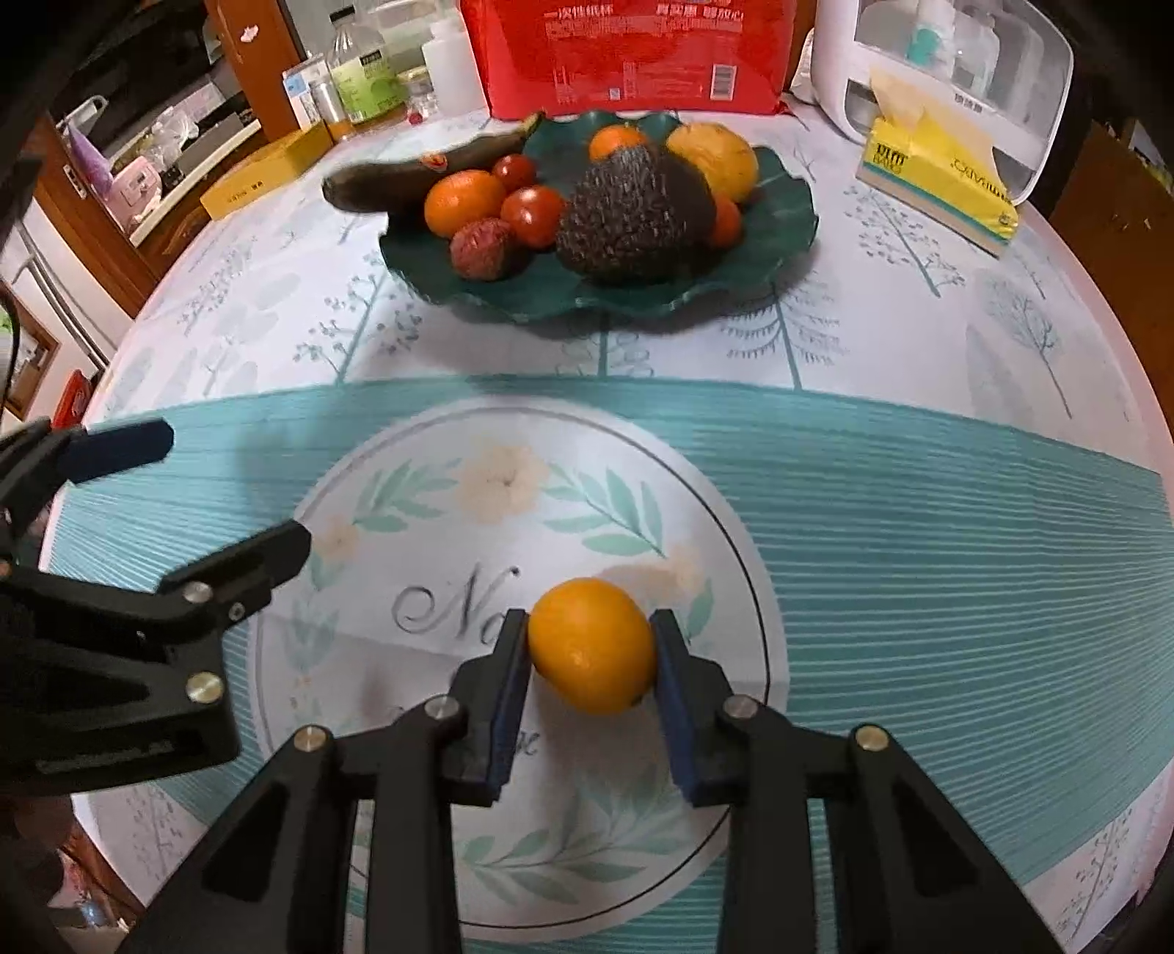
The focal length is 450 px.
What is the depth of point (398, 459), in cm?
16.7
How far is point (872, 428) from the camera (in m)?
0.154
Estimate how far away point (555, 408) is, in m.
0.168
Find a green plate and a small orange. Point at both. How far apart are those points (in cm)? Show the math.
Green plate: pixel (777, 242), depth ≈ 17.2 cm
Small orange: pixel (591, 645), depth ≈ 10.2 cm
Offset in the image plane ≈ 18.0 cm
Depth offset = 17.2 - 10.2 = 7.0 cm
Straight-line distance = √(offset in the image plane² + depth offset²) = √(18.0² + 7.0²) = 19.3 cm
